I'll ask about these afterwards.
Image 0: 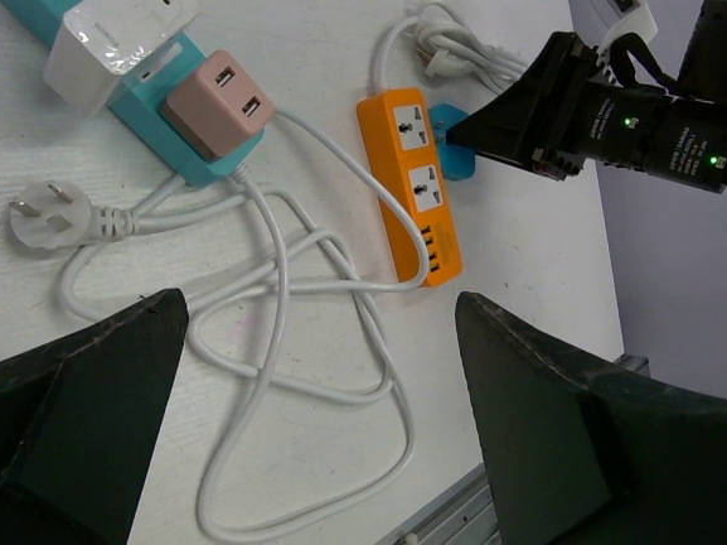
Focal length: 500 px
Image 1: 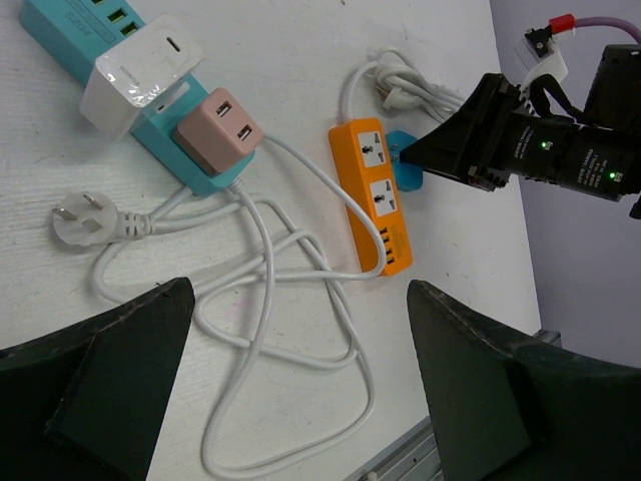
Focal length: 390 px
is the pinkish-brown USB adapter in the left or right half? left
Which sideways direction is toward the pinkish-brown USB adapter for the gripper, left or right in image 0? left
